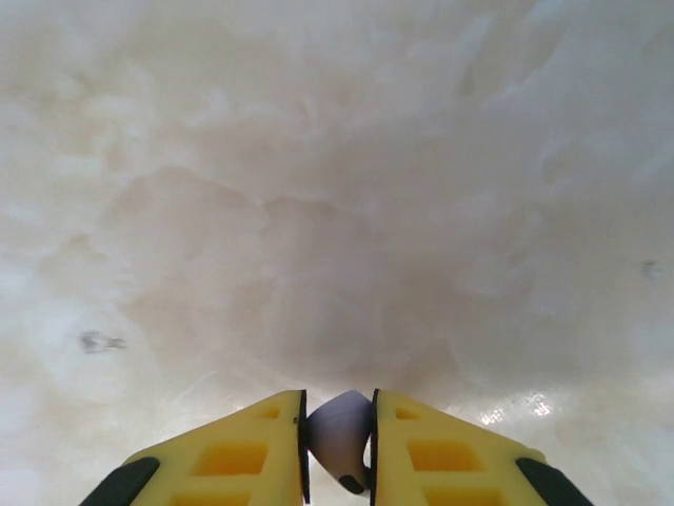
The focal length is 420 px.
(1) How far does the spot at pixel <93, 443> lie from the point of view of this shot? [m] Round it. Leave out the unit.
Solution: 0.12
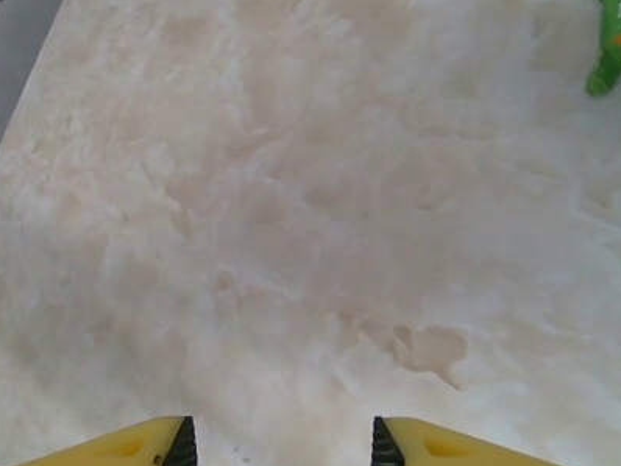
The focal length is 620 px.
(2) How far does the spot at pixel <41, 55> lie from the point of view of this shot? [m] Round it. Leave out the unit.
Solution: 0.62
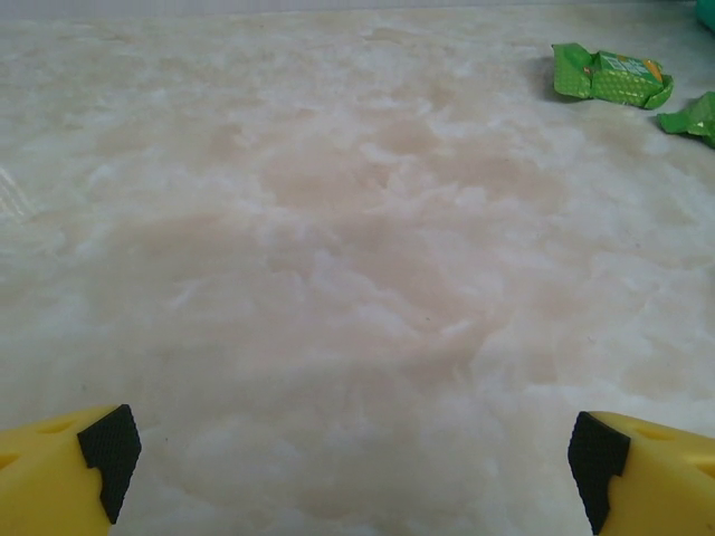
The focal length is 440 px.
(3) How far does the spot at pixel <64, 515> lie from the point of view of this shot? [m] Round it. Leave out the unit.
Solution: 0.07
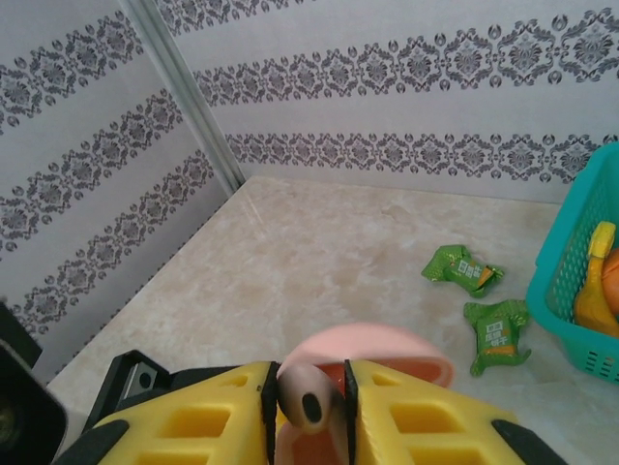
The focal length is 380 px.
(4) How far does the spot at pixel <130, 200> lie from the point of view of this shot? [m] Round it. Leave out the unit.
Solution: 0.69
